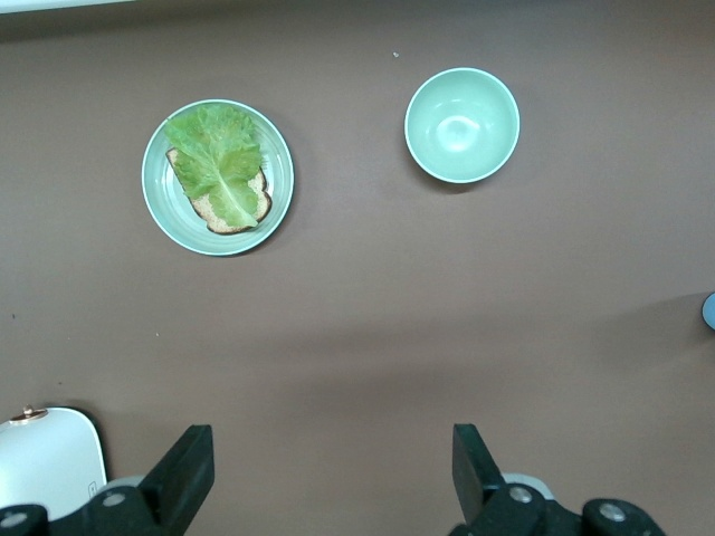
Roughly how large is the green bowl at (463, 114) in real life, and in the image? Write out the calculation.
Actual span: about 13.3 cm
Edges: (461, 68), (461, 182)
Span in pixels = 182 - 68 = 114 px
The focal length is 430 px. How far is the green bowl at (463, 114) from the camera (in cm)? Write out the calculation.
Distance from the camera = focal length * actual span / span in pixels = 430 * 13.3 / 114 = 50.2 cm
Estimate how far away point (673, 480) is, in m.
0.583
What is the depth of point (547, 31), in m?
0.547
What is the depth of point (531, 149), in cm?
55.9
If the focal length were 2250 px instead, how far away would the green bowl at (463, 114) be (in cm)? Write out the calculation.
Distance from the camera = focal length * actual span / span in pixels = 2250 * 13.3 / 114 = 262.5 cm
